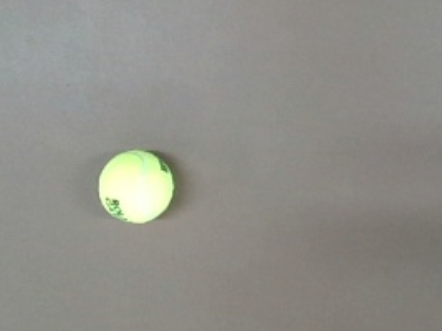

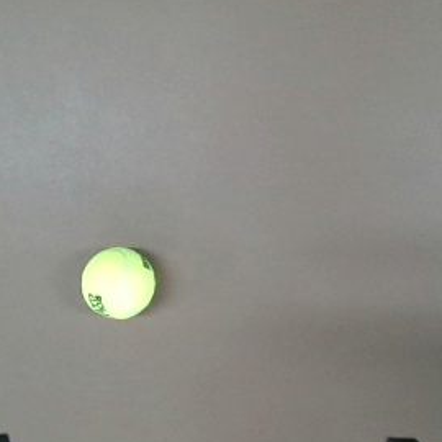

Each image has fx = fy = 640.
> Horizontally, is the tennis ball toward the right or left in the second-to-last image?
left
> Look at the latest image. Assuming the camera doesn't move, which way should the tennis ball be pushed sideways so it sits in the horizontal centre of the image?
right
